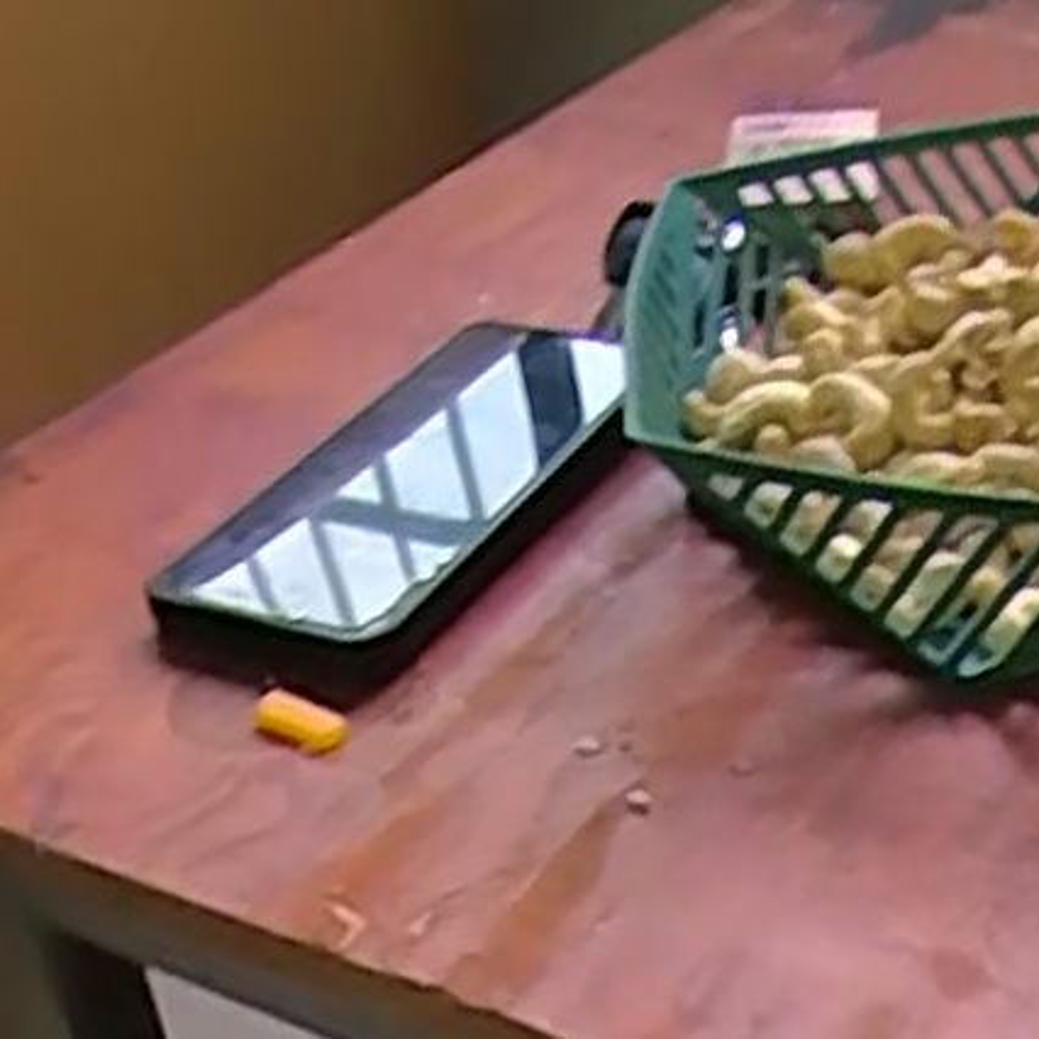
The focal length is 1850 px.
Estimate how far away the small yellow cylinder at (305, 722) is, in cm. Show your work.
Edges: (253, 705), (345, 741)
True size ≈ 2.4 cm
Size in the image = sqrt((345 - 253)^2 + (741 - 705)^2) = 99 px
Depth = focal length * true size / size in the image = 1850 * 2.4 / 99 = 44.8 cm
